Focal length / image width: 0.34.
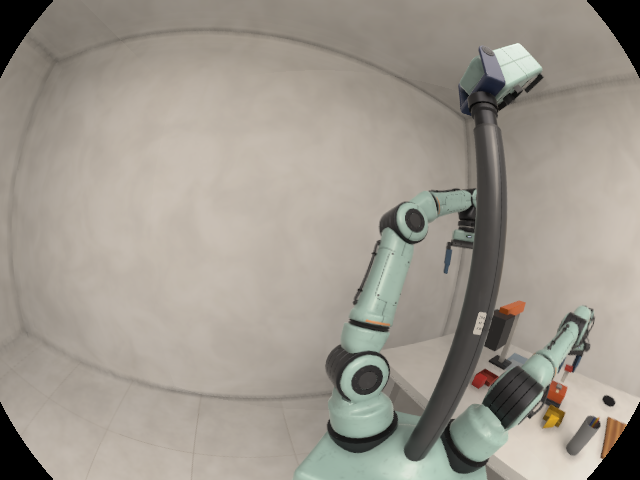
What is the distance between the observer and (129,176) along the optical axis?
912 mm

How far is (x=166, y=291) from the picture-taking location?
1.053 m

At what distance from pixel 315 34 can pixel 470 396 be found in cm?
220.6

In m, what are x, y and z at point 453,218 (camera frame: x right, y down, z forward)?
(1.203, -0.194, 1.687)

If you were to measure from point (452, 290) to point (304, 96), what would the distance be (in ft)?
6.784

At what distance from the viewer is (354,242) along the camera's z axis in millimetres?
1394

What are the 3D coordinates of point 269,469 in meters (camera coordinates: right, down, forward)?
(-0.277, 1.258, 0.676)

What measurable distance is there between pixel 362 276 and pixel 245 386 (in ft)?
3.856

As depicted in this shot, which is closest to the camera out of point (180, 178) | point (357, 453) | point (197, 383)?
point (357, 453)

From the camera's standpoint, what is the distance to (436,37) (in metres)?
0.824

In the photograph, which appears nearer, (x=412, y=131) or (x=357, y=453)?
(x=357, y=453)

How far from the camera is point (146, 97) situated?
2.838 ft

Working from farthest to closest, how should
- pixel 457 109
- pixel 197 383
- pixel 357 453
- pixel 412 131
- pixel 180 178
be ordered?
pixel 457 109
pixel 412 131
pixel 197 383
pixel 180 178
pixel 357 453

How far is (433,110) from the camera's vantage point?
153.7cm

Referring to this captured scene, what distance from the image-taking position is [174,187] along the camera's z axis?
102.3 cm

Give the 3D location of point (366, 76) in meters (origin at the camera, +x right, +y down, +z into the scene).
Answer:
(0.360, -1.265, 1.312)

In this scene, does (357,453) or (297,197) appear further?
(297,197)

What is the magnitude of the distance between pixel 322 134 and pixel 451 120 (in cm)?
141.6

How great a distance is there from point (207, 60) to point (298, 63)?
639mm

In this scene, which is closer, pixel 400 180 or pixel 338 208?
pixel 338 208

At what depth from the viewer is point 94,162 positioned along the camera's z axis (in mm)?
794

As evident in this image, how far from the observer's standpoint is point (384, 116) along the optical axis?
4.543 ft

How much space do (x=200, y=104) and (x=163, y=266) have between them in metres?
1.008
